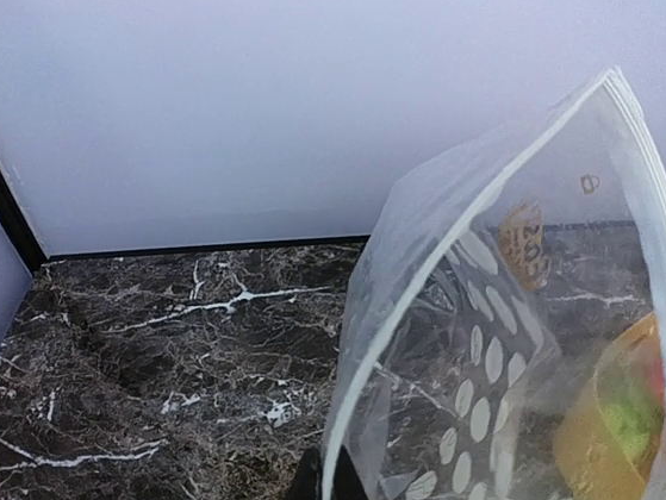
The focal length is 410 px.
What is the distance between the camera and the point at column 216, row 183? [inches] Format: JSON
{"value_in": 20.6}

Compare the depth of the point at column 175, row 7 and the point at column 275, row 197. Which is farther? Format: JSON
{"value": "point at column 275, row 197"}

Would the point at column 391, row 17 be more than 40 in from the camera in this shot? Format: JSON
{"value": false}

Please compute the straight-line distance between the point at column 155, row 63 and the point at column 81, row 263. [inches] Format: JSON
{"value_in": 12.7}

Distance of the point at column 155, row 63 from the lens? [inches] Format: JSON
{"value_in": 16.2}

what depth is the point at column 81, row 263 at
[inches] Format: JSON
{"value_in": 21.3}

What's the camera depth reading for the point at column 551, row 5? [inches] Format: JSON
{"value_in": 15.1}

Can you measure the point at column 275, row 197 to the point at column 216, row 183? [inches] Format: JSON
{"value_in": 3.2}

